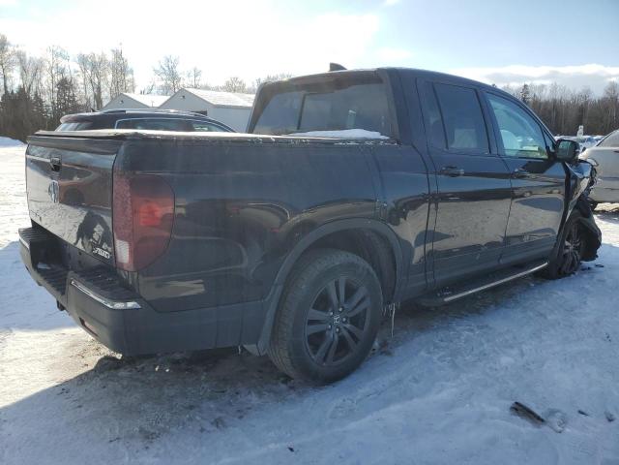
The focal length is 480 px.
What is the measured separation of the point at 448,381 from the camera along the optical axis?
10.0ft

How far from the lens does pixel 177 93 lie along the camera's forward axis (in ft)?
119

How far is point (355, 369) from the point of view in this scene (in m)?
3.16

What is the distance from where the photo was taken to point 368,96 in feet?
11.6

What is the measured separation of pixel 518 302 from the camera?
4.58m

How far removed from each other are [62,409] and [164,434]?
709mm

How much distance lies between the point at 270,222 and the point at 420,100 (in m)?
1.70

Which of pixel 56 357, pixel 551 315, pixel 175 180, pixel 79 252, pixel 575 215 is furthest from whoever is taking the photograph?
pixel 575 215

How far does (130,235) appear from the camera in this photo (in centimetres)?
215

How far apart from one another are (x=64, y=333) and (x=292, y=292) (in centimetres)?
216

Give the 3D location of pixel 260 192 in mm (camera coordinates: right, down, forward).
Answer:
(-249, -204, 2422)

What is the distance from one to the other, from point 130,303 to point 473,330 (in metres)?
2.77

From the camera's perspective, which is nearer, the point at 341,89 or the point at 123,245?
the point at 123,245

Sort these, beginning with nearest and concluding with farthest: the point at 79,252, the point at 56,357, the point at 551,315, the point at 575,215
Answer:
the point at 79,252, the point at 56,357, the point at 551,315, the point at 575,215

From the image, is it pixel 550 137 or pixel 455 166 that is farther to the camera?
pixel 550 137

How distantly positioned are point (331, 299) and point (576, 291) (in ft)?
10.8

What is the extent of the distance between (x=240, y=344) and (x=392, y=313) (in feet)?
4.64

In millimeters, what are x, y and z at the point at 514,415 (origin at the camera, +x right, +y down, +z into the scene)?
(1162, 1036, 2703)

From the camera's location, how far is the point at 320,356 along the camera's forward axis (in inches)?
115

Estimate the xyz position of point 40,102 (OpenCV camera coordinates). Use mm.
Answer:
(-30288, -14627, 53500)

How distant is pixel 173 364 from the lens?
3.24 meters

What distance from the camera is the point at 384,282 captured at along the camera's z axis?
3301 mm

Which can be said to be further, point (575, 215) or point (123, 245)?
point (575, 215)
